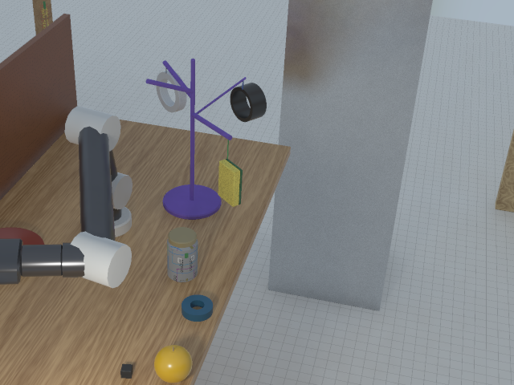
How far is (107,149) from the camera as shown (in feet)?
5.99

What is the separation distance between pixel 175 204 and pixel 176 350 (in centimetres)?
61.8

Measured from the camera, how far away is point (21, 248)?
1.56 m

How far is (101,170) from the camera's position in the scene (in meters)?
1.75

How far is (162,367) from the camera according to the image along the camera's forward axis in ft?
5.29

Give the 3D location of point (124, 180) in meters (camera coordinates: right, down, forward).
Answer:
(-0.327, -0.029, 2.010)

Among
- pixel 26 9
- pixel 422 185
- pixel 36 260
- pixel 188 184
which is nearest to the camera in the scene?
pixel 36 260

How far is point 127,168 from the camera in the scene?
2341 mm

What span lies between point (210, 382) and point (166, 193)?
820 millimetres

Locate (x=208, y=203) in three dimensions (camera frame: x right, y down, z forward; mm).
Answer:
(-131, 29, 2182)

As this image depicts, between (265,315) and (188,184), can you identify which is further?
(265,315)

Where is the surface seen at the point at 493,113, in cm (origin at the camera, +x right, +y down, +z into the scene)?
(132.1, -44.2, 453.3)

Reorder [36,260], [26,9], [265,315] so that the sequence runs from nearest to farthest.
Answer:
1. [36,260]
2. [265,315]
3. [26,9]

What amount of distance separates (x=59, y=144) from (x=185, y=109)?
6.533 ft

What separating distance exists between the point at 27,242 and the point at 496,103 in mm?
3331

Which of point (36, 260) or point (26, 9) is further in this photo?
point (26, 9)

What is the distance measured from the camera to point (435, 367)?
283.3cm

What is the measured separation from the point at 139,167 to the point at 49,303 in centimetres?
62.2

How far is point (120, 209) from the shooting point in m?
2.06

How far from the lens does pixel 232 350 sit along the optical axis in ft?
9.38

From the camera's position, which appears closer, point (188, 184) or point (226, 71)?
point (188, 184)

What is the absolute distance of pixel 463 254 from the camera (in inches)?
133.91

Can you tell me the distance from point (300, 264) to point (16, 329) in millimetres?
1452
